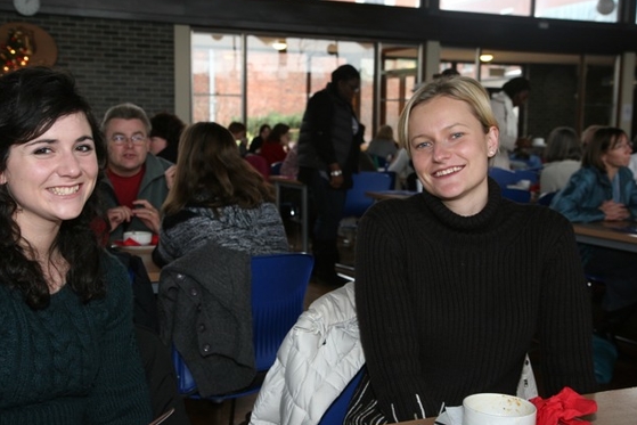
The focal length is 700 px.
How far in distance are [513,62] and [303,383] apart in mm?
12612

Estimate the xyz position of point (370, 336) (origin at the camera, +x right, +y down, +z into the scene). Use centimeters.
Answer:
(13, 31, 172)

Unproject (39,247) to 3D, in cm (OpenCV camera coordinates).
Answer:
(-61, 8, 151)

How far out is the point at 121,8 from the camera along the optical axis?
364 inches

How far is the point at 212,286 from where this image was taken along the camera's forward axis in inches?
94.5

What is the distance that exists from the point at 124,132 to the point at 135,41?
6.35m

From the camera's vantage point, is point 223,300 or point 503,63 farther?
point 503,63

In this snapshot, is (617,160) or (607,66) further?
(607,66)

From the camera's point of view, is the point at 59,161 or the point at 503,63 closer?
the point at 59,161

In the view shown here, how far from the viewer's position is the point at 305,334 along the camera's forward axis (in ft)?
5.35

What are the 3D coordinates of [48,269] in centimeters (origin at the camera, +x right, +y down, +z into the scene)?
(-58, 12, 150)

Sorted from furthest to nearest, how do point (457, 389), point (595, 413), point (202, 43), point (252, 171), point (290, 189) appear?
point (202, 43) → point (290, 189) → point (252, 171) → point (457, 389) → point (595, 413)

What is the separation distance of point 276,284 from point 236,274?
0.69 ft

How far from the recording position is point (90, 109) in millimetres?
1548

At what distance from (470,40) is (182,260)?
10365mm

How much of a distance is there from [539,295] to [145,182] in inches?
97.3

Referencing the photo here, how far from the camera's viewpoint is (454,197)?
180 cm

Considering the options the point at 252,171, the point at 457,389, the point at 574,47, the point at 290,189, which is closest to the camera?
the point at 457,389

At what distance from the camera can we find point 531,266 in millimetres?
1754

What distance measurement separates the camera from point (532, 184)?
664 centimetres

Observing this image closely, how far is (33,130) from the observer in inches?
54.9

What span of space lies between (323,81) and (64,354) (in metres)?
10.1

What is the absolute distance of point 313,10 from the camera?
10.5 meters
